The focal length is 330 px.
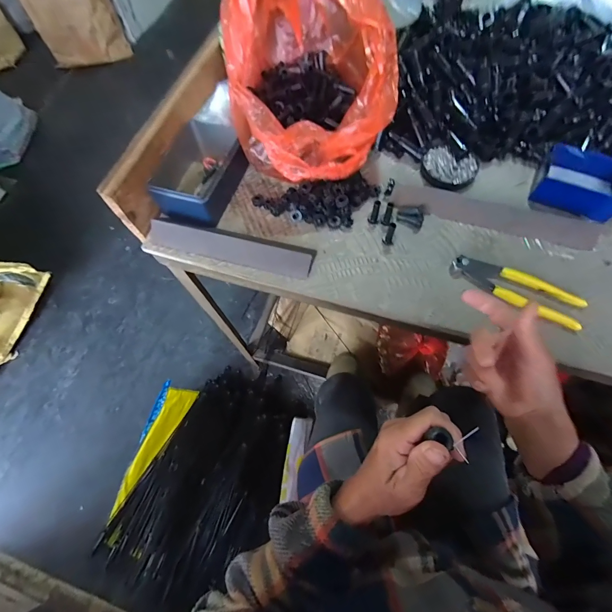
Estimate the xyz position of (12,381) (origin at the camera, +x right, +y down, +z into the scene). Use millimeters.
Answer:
(-1194, 305, 1330)

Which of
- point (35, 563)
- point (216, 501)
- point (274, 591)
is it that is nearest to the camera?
point (274, 591)

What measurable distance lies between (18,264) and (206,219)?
4.101ft

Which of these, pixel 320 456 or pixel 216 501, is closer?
pixel 320 456

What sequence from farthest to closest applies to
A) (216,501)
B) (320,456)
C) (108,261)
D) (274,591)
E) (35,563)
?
1. (108,261)
2. (35,563)
3. (216,501)
4. (320,456)
5. (274,591)

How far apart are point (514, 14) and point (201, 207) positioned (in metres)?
0.657

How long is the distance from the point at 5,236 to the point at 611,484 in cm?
242.9

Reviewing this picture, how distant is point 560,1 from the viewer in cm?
59.7

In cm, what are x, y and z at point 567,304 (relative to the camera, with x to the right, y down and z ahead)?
(33.6, -0.2, 42.1)

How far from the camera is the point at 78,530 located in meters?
1.097

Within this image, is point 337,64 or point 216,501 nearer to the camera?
point 337,64

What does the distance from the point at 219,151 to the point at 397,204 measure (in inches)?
12.25

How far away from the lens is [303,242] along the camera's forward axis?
1.593 ft

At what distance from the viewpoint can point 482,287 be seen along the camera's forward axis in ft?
1.430

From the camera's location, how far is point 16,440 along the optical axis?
1235 mm

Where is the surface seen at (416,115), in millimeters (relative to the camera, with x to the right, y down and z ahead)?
(180, -311, 534)

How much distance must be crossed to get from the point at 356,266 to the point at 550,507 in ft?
1.086

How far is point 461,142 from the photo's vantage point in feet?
1.719

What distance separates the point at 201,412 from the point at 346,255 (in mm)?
836

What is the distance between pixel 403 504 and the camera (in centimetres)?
25.1

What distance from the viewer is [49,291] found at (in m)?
1.491

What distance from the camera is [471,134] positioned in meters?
0.518

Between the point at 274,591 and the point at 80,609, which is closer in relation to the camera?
the point at 274,591
